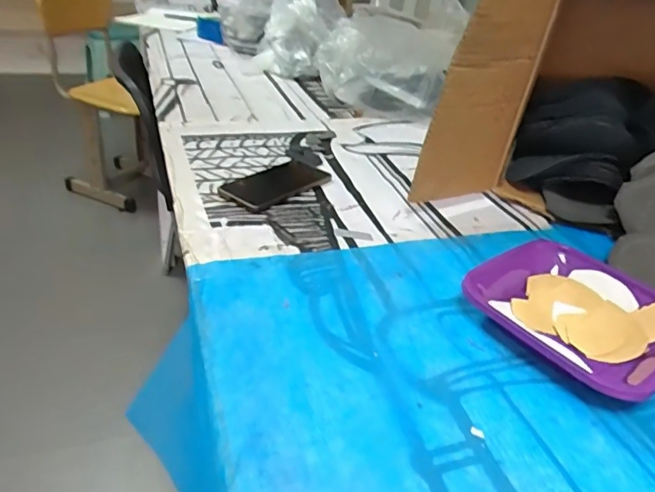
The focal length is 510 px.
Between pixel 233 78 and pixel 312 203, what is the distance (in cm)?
65.2

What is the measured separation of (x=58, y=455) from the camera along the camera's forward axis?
1.259 meters

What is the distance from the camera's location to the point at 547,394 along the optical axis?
0.456 metres

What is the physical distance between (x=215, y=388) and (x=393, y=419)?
14.5 cm

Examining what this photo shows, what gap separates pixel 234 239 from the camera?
590 millimetres

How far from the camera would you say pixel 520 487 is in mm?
378

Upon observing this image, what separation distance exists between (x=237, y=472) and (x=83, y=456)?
1124 millimetres

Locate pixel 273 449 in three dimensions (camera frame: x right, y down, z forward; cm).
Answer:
(-4.0, 14.8, 36.9)

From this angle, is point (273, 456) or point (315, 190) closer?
point (273, 456)

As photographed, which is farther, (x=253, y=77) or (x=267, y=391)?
(x=253, y=77)

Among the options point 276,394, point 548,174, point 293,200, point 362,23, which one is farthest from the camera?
point 362,23

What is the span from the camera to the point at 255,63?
4.164 ft

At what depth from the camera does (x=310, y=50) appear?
1242mm

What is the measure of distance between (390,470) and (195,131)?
26.93 inches

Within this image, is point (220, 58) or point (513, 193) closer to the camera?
point (513, 193)

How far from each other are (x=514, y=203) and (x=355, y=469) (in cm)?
53.8

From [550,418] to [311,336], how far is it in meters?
0.213

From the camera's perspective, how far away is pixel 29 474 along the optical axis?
122.6cm

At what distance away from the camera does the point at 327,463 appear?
365 millimetres

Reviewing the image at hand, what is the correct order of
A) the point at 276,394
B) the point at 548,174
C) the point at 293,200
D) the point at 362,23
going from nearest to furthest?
the point at 276,394
the point at 293,200
the point at 548,174
the point at 362,23

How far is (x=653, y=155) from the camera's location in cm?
72.5

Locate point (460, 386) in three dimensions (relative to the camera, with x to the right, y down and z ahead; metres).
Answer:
(0.115, 0.123, 0.450)

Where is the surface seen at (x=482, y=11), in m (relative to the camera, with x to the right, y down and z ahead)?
(0.161, -0.245, 0.535)
